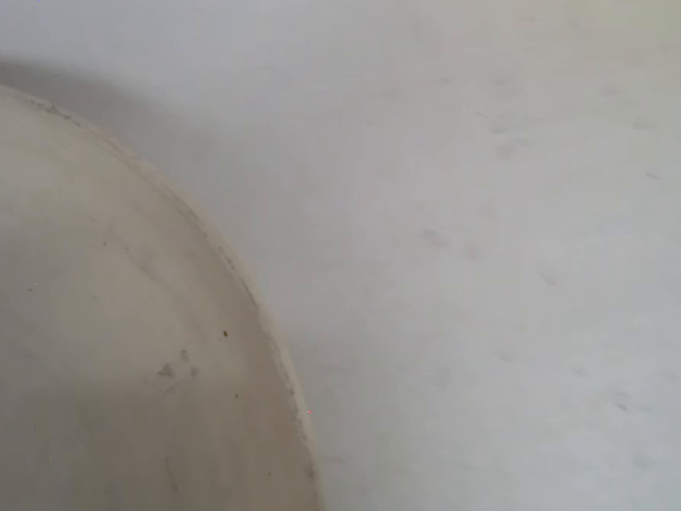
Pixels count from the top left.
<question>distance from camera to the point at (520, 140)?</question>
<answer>Around 152 mm</answer>
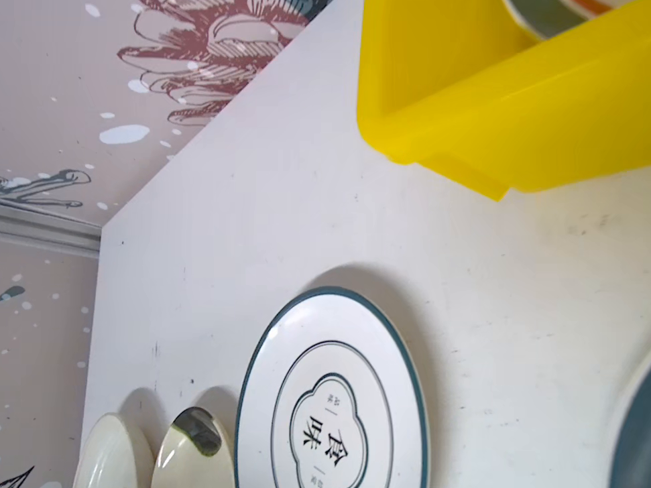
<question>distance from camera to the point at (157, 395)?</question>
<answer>Around 513 mm</answer>
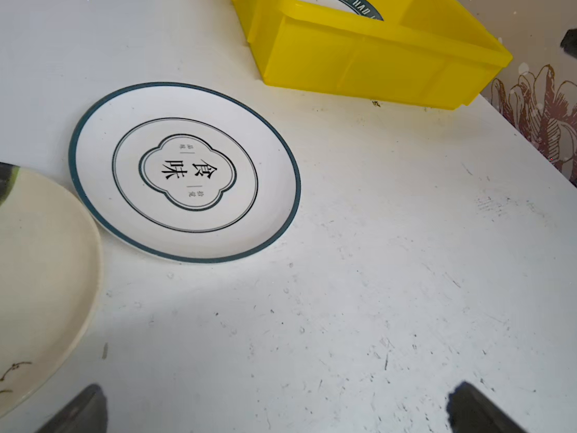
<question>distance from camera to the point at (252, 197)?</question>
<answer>Around 305 mm</answer>
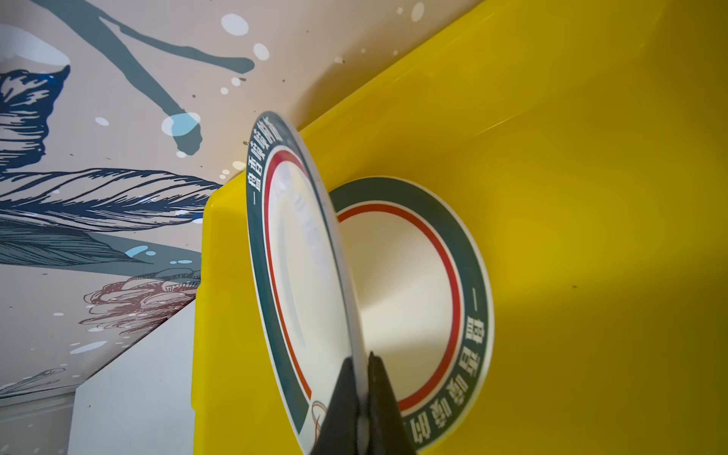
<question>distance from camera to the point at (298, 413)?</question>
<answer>Around 166 mm</answer>
